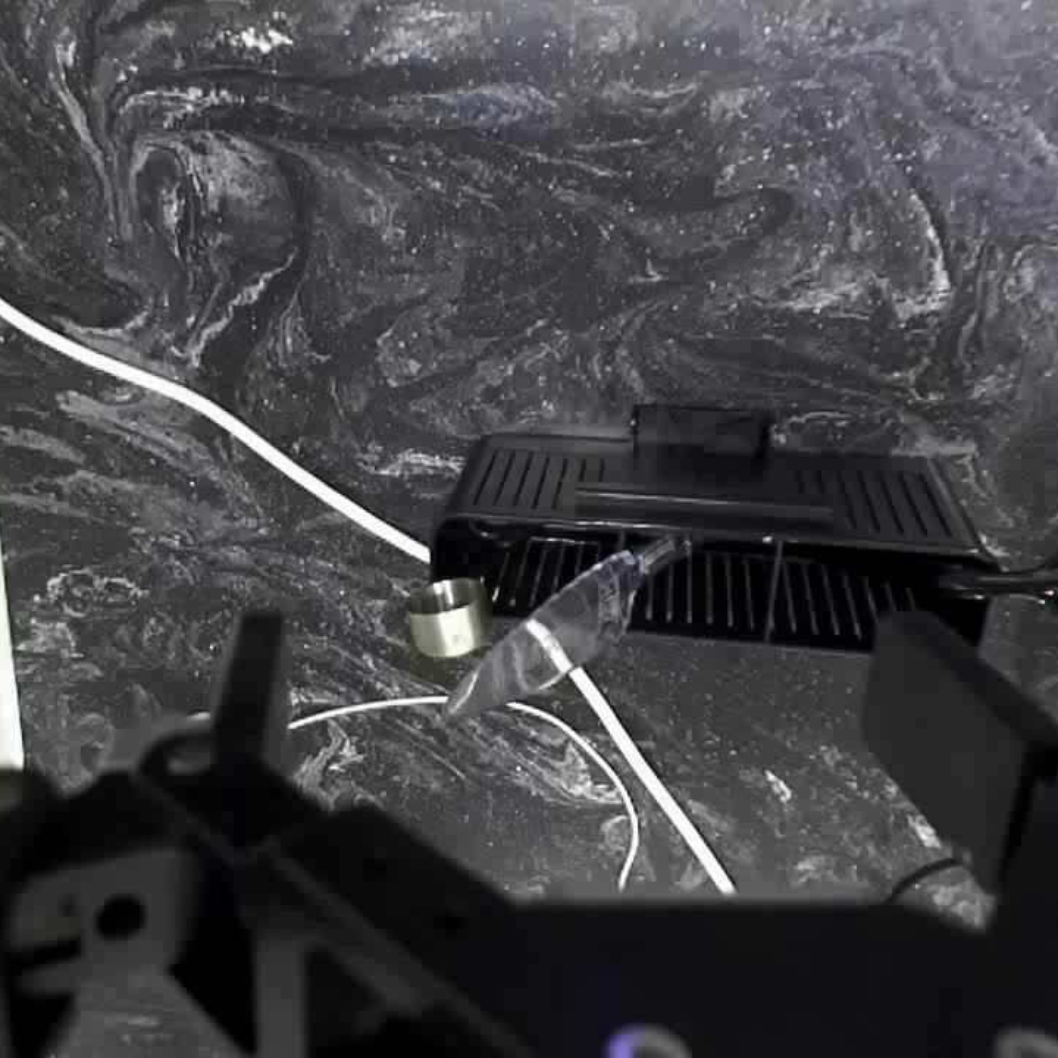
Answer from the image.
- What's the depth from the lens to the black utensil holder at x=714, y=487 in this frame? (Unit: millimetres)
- about 541 millimetres
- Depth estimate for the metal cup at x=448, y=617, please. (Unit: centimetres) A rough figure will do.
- about 50 centimetres
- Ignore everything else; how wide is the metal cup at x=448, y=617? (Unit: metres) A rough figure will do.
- about 0.04 metres
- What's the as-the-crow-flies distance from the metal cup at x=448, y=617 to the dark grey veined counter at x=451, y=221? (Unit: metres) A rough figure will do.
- about 0.23 metres
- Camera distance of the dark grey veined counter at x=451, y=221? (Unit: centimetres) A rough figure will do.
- about 58 centimetres
